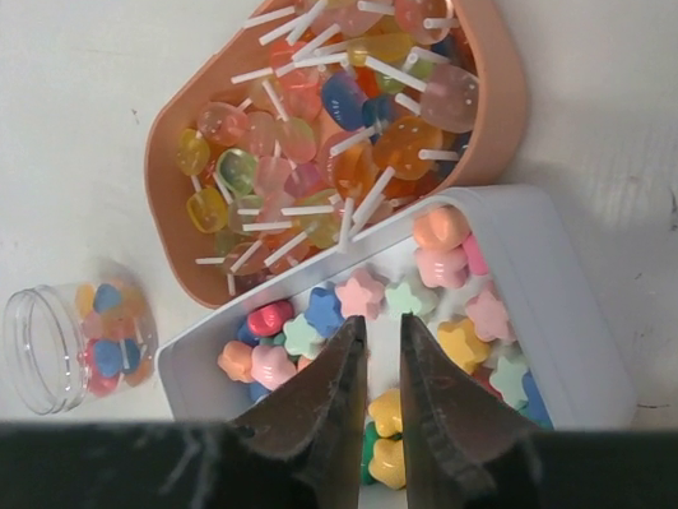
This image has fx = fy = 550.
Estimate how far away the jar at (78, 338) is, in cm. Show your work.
Actual size ≈ 7.9 cm
Edges: (65, 284), (94, 398)
Size in the image = √((94 − 65)² + (398 − 284)²) = 118 px
Depth = focal length × actual size / size in the image = 550 × 7.9 / 118 = 36.8 cm
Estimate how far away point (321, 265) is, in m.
0.211
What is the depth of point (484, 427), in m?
0.075
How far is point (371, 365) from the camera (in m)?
0.253
